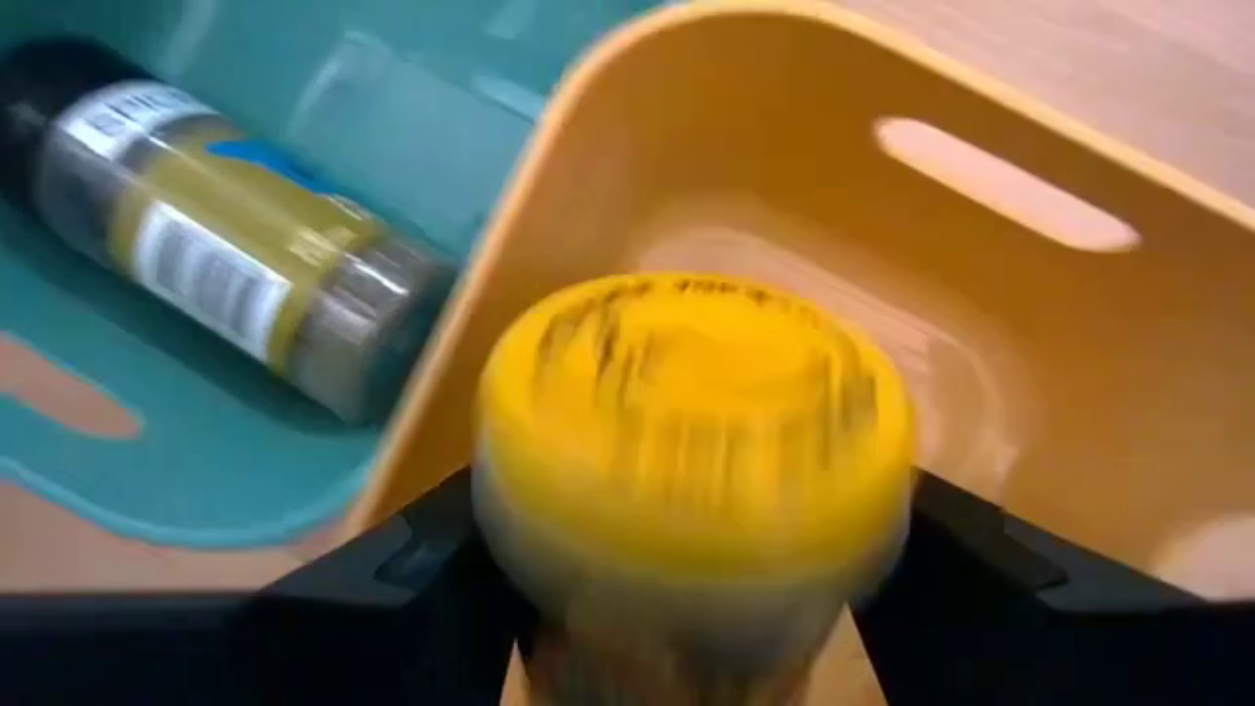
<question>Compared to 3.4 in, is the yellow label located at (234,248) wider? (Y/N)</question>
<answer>N</answer>
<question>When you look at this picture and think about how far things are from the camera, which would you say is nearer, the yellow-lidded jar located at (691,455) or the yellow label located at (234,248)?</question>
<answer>the yellow-lidded jar</answer>
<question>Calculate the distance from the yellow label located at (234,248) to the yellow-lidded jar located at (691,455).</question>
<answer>119 mm</answer>
